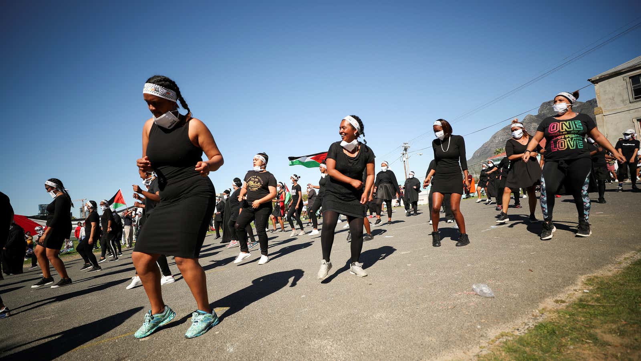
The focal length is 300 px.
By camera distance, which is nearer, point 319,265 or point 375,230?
point 319,265

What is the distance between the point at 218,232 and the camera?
1577 cm

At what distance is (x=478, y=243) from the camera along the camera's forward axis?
499cm

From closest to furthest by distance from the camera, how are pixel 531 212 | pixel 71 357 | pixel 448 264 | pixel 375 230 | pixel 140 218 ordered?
pixel 71 357
pixel 448 264
pixel 531 212
pixel 375 230
pixel 140 218

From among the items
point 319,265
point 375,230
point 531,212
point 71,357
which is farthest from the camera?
point 375,230

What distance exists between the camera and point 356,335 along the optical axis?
2232mm

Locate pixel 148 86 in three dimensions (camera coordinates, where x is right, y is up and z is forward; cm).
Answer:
(-151, 83, 265)

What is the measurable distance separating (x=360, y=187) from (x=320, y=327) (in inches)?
77.4

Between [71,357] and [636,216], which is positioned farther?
[636,216]

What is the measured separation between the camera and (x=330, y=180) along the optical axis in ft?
13.5

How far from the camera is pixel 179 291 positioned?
15.0 feet

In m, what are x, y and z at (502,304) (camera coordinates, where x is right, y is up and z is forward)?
(1.47, -1.00, 2.43)

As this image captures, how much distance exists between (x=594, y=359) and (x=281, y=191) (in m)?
13.3

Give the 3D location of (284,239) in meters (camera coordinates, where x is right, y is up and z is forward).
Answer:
(-1.30, -2.13, 10.92)

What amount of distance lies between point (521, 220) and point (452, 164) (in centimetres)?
301

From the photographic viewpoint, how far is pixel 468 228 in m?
6.88

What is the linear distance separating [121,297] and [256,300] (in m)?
2.83

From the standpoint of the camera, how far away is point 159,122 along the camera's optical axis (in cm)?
267

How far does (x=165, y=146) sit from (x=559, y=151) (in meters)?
5.42

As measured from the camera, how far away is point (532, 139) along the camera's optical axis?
194 inches

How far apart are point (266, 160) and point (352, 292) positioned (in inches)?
167

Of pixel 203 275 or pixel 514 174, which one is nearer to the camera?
pixel 203 275

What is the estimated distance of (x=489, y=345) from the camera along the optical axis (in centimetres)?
186
